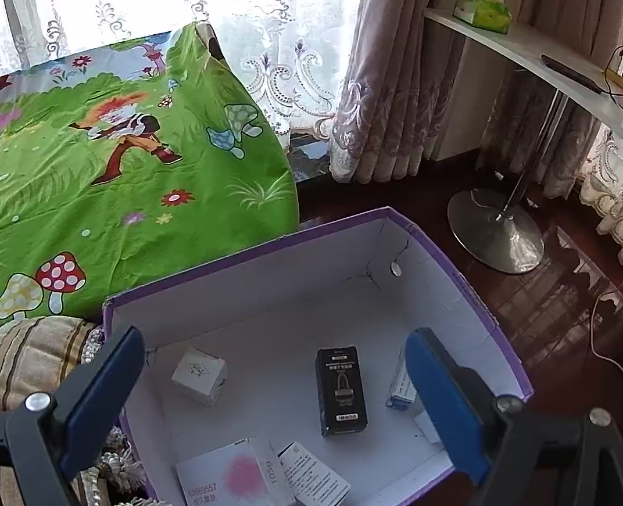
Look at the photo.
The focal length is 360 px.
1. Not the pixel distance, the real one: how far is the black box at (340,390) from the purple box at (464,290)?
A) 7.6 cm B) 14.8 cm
B
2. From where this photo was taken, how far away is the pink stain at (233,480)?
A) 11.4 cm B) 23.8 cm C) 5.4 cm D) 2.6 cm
B
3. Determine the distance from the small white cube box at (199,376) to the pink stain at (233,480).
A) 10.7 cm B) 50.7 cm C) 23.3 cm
A
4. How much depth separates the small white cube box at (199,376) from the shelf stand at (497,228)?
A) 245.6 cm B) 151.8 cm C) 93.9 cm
C
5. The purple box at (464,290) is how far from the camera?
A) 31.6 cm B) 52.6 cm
A
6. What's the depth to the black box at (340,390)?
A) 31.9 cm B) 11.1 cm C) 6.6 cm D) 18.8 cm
A
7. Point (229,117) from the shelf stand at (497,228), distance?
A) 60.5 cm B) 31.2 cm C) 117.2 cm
C
